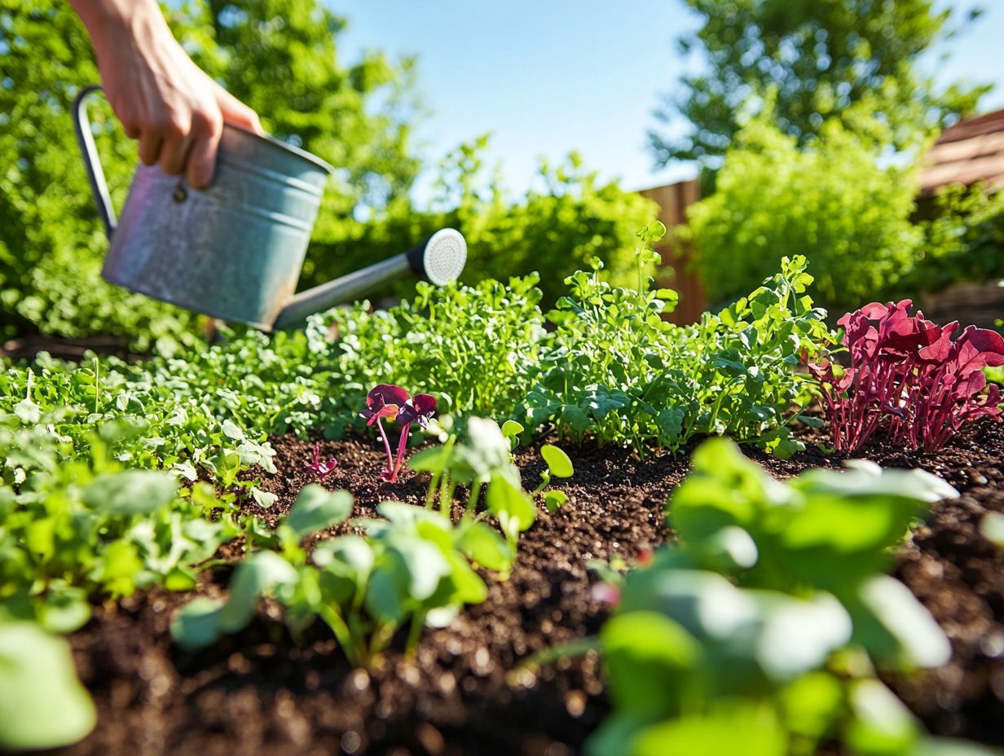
Query: In person, which is bigger, the pink stemmed sprout at x=401, y=415 or the watering can spout at x=364, y=280?
Result: The watering can spout, at its longest.
Query: Find the distance between the pink stemmed sprout at x=401, y=415 and the camera.
Result: The pink stemmed sprout at x=401, y=415 sits about 18.7 in away.
